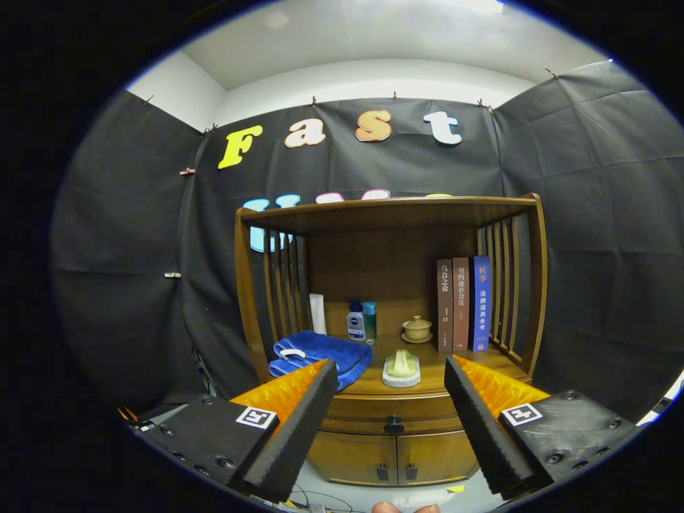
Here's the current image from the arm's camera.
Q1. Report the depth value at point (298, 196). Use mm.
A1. 1090 millimetres, roughly.

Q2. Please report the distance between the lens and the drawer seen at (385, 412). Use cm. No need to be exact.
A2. Close to 33 centimetres.

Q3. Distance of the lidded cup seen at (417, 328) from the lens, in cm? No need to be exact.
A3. Estimated at 56 centimetres.

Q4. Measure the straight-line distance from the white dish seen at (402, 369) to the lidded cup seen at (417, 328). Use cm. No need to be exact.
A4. Just about 20 centimetres.

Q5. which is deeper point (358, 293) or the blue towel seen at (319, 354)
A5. I'd go with point (358, 293).

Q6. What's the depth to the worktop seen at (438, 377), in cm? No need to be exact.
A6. 37 centimetres, roughly.

